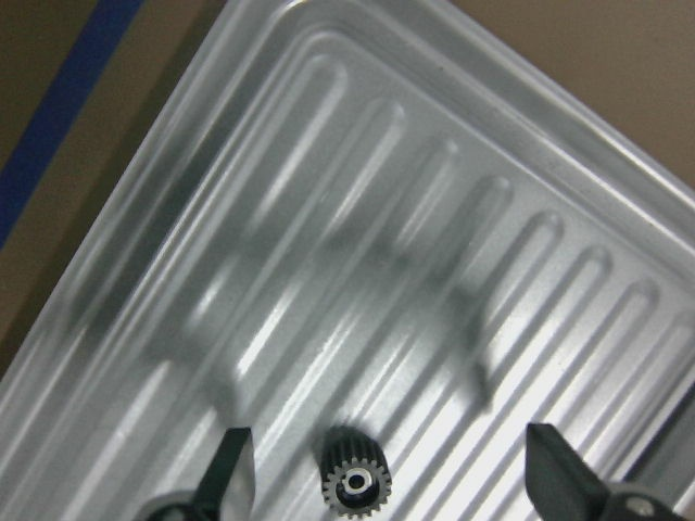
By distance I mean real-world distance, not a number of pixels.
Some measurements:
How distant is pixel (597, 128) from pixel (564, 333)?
roughly 6.4 cm

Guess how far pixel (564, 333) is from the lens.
roughly 16.1 cm

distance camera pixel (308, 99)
roughly 14.2 cm

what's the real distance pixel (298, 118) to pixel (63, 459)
roughly 12.4 cm

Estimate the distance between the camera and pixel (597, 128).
roughly 14.1 cm

